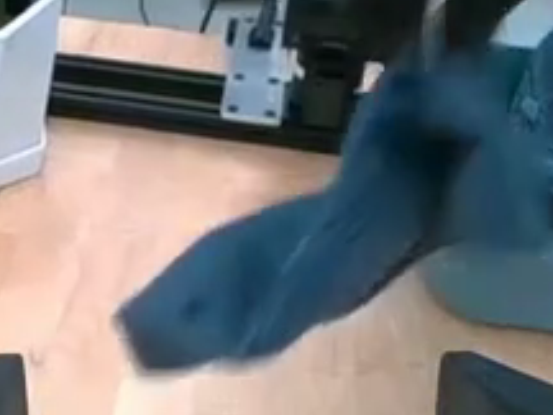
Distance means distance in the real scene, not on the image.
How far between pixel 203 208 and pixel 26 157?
140 millimetres

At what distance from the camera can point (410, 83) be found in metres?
0.332

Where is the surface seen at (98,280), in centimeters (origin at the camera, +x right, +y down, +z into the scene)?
(-12.1, 4.9, 54.9)

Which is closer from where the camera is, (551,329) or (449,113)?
(449,113)

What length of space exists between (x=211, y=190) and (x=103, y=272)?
0.125 meters

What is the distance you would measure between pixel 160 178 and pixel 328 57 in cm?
16.5

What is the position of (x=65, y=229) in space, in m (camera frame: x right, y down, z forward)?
(-0.153, 0.016, 0.583)

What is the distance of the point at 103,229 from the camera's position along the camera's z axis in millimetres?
590

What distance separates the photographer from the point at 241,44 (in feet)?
2.556

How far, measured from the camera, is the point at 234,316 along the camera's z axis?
1.104 feet

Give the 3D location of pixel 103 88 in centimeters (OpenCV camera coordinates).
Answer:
(-15.3, -10.4, 71.8)

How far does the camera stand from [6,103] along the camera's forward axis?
22.24 inches

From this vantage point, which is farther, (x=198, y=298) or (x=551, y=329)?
(x=551, y=329)

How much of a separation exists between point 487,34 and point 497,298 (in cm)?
26.1

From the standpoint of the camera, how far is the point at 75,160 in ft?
2.128

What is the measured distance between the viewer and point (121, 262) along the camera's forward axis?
0.566m

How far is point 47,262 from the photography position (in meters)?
0.554

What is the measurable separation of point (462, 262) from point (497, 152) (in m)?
0.222

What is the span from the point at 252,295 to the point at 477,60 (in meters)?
0.127

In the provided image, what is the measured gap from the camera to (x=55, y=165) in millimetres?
641
